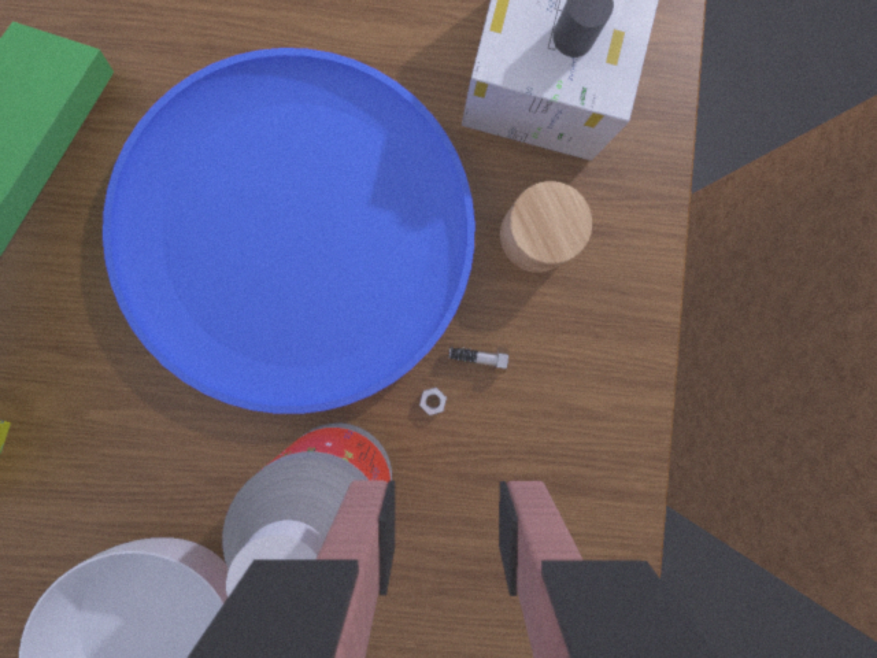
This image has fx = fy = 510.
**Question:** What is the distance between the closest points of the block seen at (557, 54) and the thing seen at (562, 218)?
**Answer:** 2.9 cm.

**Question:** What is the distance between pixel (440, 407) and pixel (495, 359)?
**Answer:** 3.9 cm.

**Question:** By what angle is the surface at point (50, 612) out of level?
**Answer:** 83 deg.

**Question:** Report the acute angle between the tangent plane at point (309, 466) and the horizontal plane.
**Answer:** 56 deg.

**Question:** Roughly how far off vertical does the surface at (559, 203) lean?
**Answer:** 90 deg.

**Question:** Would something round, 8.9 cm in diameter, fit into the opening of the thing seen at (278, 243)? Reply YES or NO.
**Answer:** YES.

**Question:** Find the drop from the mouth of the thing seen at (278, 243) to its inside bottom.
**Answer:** 1.3 cm.

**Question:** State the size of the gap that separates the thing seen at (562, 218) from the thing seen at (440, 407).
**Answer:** 8.1 cm.

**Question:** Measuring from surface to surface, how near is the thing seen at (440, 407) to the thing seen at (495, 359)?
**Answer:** 1.7 cm.

